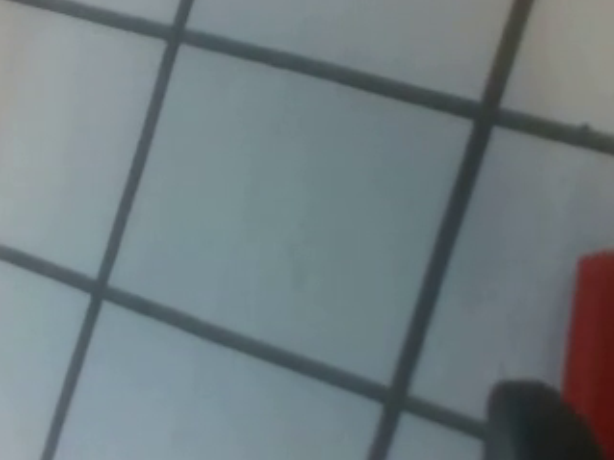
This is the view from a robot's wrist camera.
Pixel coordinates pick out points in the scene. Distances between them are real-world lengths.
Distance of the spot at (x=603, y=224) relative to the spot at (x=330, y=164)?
0.039 m
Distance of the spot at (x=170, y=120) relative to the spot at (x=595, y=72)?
0.063 m
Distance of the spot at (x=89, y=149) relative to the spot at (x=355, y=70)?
0.046 m
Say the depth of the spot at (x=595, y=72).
0.158 m
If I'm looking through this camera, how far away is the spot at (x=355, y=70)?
0.170 m
